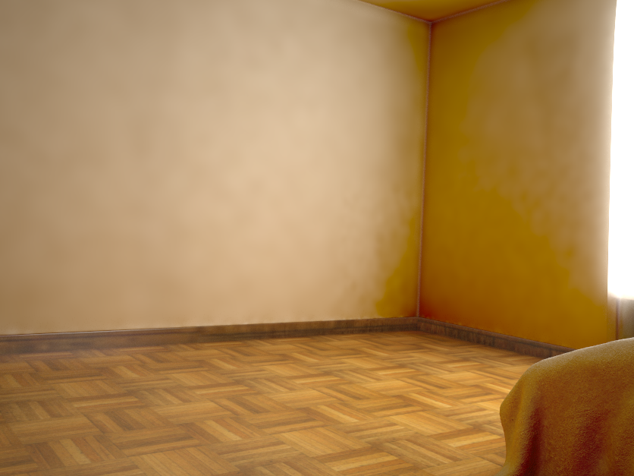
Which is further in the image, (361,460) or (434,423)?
(434,423)

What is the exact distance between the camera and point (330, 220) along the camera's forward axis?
15.9 ft

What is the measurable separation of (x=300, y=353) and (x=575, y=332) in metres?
1.69

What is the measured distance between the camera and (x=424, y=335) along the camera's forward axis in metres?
5.03

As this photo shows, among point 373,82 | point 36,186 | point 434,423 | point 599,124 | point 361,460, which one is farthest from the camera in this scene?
point 373,82

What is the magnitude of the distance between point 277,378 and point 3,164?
6.05 ft

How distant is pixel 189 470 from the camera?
2.15 metres

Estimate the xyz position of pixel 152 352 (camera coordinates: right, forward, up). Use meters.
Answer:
(-0.92, 3.91, -0.64)

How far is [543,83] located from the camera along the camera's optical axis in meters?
4.38

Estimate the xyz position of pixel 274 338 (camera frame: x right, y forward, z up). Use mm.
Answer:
(-284, 4600, -661)

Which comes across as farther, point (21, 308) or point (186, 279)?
point (186, 279)

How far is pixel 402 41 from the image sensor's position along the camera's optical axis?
515 cm

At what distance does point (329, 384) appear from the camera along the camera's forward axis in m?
3.35

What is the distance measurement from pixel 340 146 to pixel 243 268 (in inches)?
45.2

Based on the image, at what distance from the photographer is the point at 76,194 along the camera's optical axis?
12.6 feet

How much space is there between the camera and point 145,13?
3994 millimetres

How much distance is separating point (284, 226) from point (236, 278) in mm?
485

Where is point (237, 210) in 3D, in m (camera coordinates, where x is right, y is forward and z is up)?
(-0.52, 4.42, 0.18)

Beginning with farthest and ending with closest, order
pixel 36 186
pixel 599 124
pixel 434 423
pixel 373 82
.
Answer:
pixel 373 82, pixel 599 124, pixel 36 186, pixel 434 423

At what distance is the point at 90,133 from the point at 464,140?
2663 mm

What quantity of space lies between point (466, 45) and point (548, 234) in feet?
5.32

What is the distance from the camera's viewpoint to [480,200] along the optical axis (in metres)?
4.83

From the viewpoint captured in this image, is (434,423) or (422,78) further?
(422,78)
